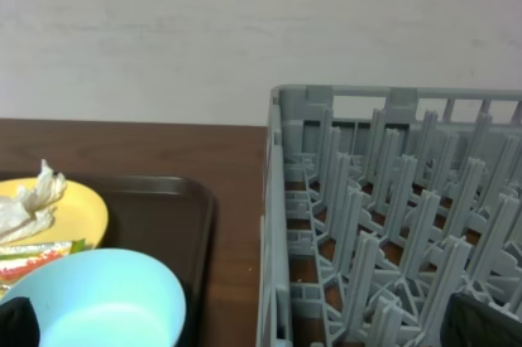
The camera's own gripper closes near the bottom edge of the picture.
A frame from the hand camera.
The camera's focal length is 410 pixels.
Right or left: which way to slide the gripper toward the brown tray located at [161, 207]?
=> left
